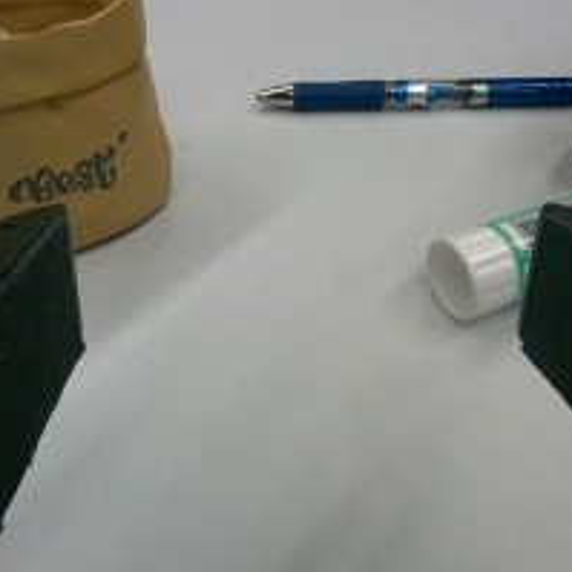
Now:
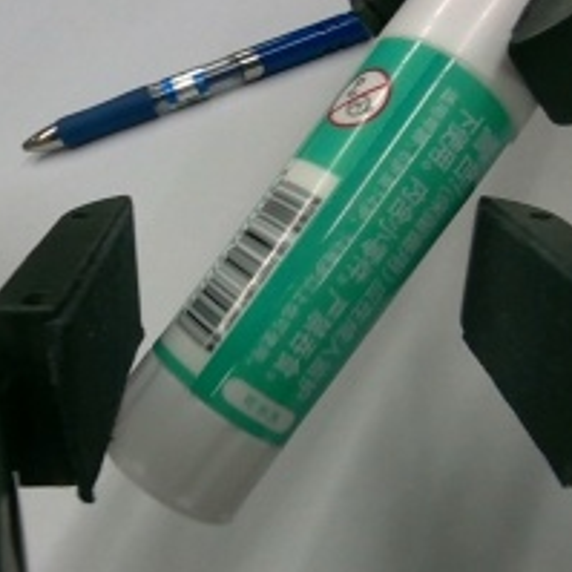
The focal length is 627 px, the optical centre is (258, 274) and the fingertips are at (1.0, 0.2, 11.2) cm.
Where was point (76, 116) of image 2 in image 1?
[314, 85]
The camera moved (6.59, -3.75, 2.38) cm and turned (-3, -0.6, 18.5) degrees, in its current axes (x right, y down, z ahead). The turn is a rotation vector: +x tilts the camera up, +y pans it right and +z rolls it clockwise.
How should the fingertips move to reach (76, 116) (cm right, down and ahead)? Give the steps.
Same point in image 1: (314, 85)
Lens distortion: small
With the camera's turn undone = (314, 85) rotated by (3, 0.6, -18.5) degrees = (252, 40)
Parallax in x = 252 - 76 = 176 px
Pixels from centre = 252 - 258 = -6 px
Depth = (focal length · move right - pixels from centre · move ahead) / parallax = (627 · 6.59 - (-6) · 2.38) / 176 = (4131.93 - (-14.28)) / 176 = 4146.21 / 176 = 23.6 cm
Right of the camera = (x - centre x) · depth / focal length = (76 - 258) · 23.6 / 627 = -6.9 cm
Down from the camera = (y - centre y) · depth / focal length = (116 - 274) · 23.6 / 627 = -5.9 cm
Offset = (right, down, depth) - fingertips = (-6.9, -5.9, 23.6) - (1.0, 0.2, 11.2) = (-7.9, -6.1, 12.4) cm
If I closed now, would that point be between the fingertips? no
